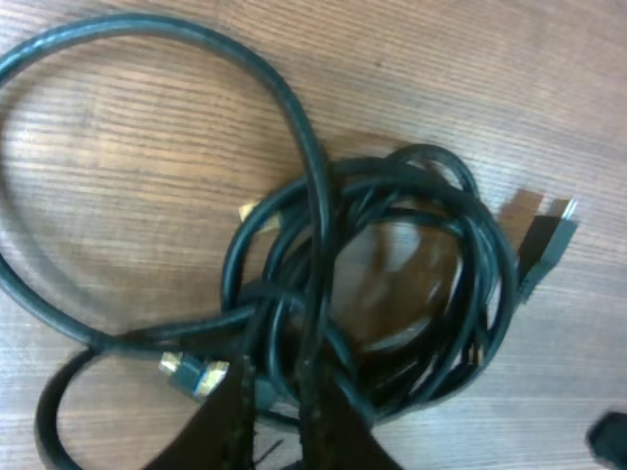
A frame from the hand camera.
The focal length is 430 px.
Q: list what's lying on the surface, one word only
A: Cables
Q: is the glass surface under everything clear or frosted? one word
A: Wooden
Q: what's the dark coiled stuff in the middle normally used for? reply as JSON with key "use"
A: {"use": "connecting devices to carry power or data"}
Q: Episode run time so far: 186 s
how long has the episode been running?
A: 186 seconds
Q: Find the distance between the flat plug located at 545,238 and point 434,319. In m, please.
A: distance from the flat plug located at 545,238 to point 434,319 is roughly 0.063 m
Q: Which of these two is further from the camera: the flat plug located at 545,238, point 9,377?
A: Checking the flat plug located at 545,238 against point 9,377, the farther from the camera turns out to be the flat plug located at 545,238.
